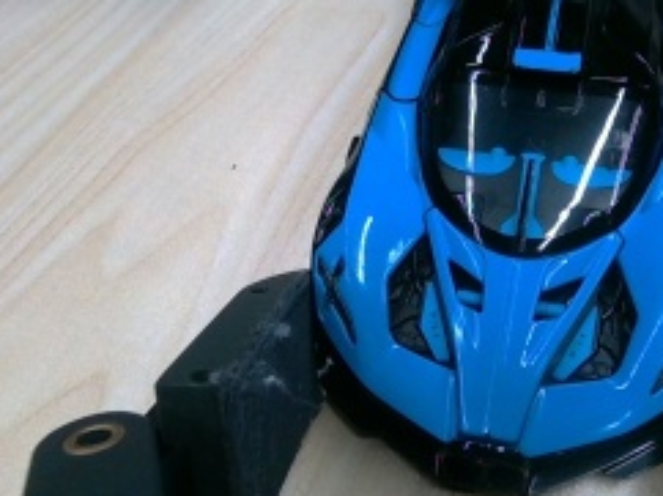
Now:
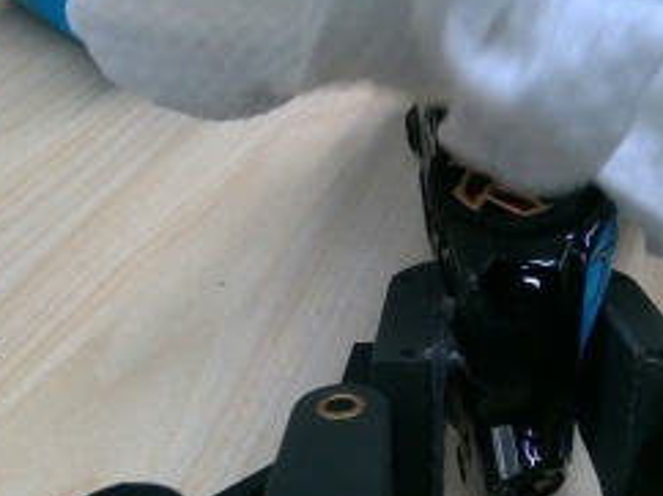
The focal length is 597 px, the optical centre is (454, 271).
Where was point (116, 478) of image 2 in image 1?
[125, 372]
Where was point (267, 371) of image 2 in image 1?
[285, 261]
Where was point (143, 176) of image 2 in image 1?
[146, 51]
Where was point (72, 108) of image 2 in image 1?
out of view
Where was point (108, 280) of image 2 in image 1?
[111, 164]
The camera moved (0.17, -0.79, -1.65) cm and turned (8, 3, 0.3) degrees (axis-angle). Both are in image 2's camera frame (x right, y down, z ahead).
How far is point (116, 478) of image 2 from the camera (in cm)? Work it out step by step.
Same point in image 1: (125, 372)
Lens distortion: small
Without the rotation = (125, 372) rotated by (-8, -3, -0.3) degrees = (71, 467)
Disparity in x = 71 - 116 = -45 px
Pixels from centre = 71 - 454 = -383 px
Depth = (focal length × move right - pixels from centre × move ahead) / disparity = (597 × 0.17 - (-383) × (-1.65)) / (-45) = (101.49 - 631.95) / (-45) = -530.46 / (-45) = 11.8 cm
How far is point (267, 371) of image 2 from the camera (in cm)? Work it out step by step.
Same point in image 1: (285, 261)
Lens distortion: small
Without the rotation = (285, 261) rotated by (-8, -3, -0.3) degrees = (249, 346)
Disparity in y = 346 - 371 = -25 px
Pixels from centre = 346 - 271 = 75 px
Depth = (focal length × move down - pixels from centre × move ahead) / disparity = (597 × (-0.79) - 75 × (-1.65)) / (-25) = (-471.63 - (-123.75)) / (-25) = -347.88 / (-25) = 13.9 cm
